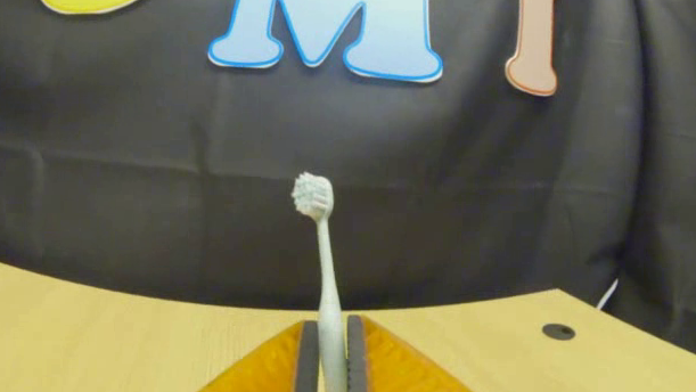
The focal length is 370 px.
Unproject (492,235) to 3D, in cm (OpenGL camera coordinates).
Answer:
(27.7, -9.1, -66.0)

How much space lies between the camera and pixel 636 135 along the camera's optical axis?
68.9cm

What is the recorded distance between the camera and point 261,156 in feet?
1.929

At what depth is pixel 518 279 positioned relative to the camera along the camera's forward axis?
697 millimetres

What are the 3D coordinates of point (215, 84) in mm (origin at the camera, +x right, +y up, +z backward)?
(-225, 211, -563)

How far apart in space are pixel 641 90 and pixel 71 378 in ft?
4.112

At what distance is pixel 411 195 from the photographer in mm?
619

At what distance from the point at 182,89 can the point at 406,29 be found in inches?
16.33

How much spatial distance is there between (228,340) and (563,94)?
2.593ft

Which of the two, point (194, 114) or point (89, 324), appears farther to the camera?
point (194, 114)

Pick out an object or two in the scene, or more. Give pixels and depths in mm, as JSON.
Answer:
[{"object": "toothbrush", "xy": [332, 323], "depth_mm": 126}]

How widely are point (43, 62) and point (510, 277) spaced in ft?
3.459

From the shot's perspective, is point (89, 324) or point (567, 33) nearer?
point (89, 324)

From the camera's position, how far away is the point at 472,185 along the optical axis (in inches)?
24.84

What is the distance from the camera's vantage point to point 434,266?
651 mm

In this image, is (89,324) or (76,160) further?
(76,160)

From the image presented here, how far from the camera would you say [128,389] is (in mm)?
292

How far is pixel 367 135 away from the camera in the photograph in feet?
1.977
